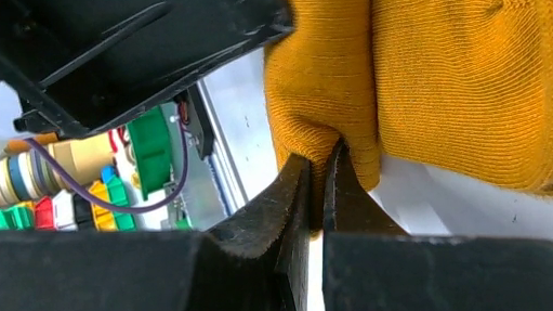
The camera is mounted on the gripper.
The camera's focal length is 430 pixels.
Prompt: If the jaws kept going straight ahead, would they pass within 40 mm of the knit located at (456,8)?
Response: no

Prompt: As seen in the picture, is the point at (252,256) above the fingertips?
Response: no

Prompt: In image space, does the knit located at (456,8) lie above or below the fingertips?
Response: above

